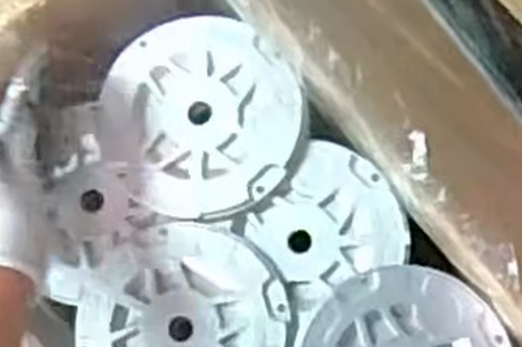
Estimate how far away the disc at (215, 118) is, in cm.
68.4
